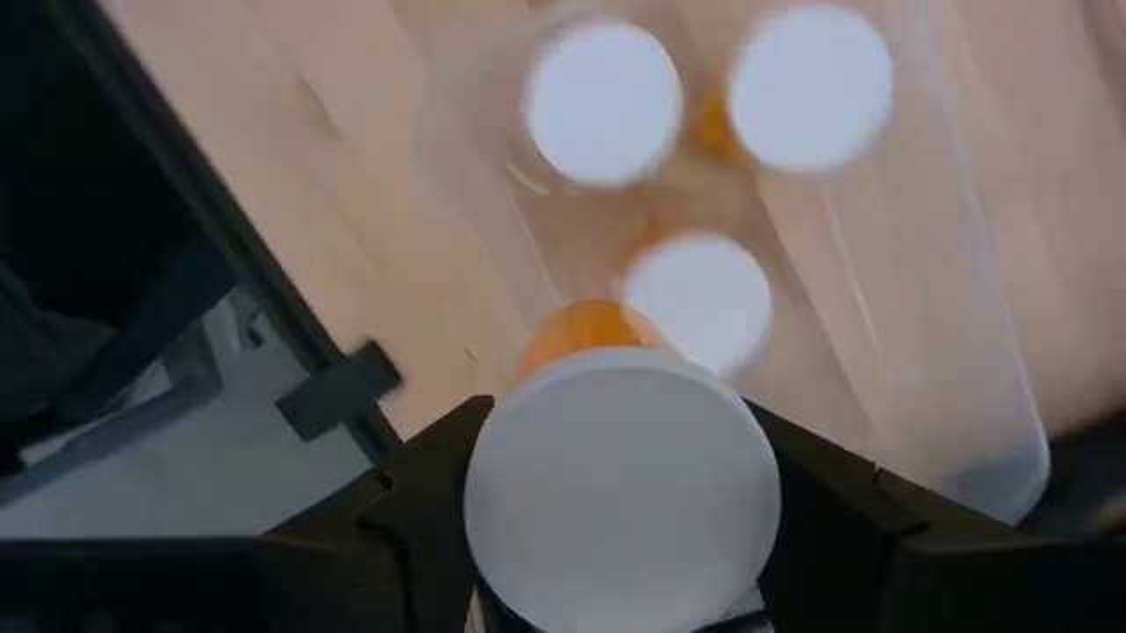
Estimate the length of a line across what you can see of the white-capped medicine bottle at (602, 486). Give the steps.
Real span ≈ 4.7 cm
Endpoints: (500, 405), (740, 595)
Span in the image = √((740 − 500)² + (595 − 405)²) = 306 px
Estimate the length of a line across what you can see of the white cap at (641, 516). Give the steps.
Real span ≈ 4.7 cm
Endpoints: (500, 404), (739, 595)
Span in the image = √((739 − 500)² + (595 − 404)²) = 306 px
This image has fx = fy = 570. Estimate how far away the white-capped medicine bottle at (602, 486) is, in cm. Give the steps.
Depth = focal length × real span / span in the image = 570 × 4.7 / 306 = 8.8 cm
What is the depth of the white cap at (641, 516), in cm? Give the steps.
Depth = focal length × real span / span in the image = 570 × 4.7 / 306 = 8.8 cm
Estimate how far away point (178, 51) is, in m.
0.230
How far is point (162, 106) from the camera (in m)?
0.236
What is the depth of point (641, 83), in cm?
15.6
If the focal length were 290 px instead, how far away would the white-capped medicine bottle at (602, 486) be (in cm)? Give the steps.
Depth = focal length × real span / span in the image = 290 × 4.7 / 306 = 4.5 cm
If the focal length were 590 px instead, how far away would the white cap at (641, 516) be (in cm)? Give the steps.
Depth = focal length × real span / span in the image = 590 × 4.7 / 306 = 9.1 cm
